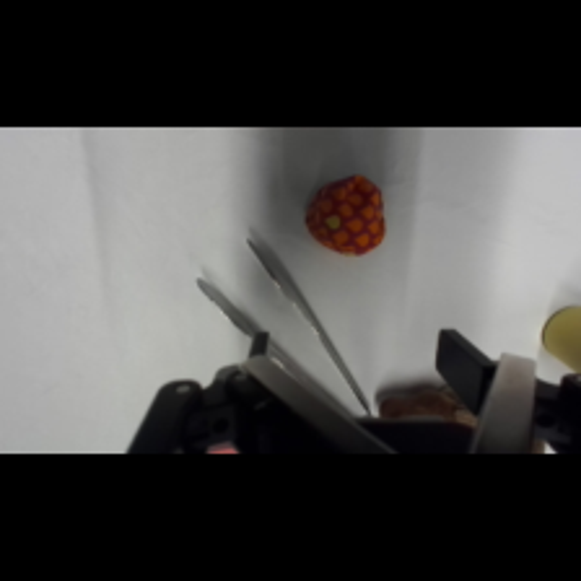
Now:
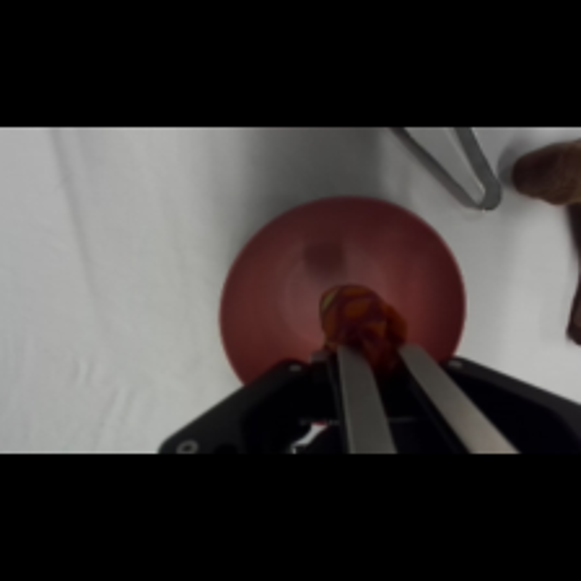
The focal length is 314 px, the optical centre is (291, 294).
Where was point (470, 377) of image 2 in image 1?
on the gripper
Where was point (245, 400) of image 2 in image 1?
on the gripper
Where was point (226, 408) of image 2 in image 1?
on the gripper
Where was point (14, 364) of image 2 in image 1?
out of view
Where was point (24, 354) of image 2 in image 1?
out of view
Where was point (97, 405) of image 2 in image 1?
out of view
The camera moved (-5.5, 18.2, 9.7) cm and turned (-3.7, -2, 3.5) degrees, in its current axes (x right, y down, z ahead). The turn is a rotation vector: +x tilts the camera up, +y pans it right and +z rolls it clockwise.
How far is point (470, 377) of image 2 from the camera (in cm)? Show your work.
Same point in image 1: it moves with the camera, so can't triangulate
Depth ≈ 10.0 cm
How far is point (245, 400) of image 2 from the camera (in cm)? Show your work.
Same point in image 1: it moves with the camera, so can't triangulate
Depth ≈ 9.4 cm
